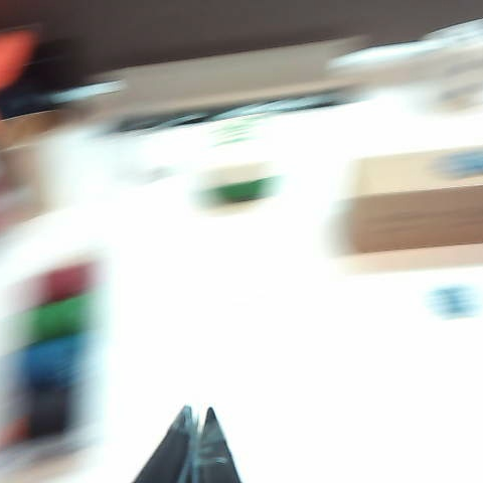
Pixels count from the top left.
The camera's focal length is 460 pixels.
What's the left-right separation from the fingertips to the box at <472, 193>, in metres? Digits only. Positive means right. +0.206
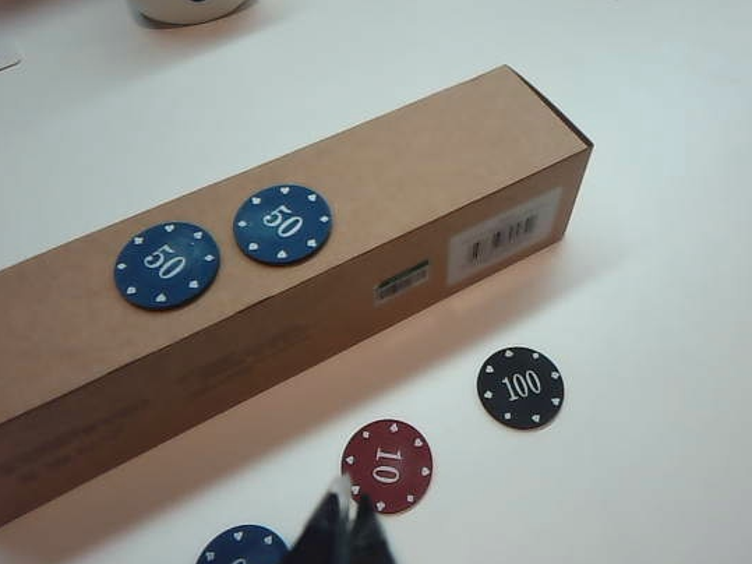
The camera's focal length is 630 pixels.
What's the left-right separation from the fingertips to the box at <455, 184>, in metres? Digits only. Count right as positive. +0.028
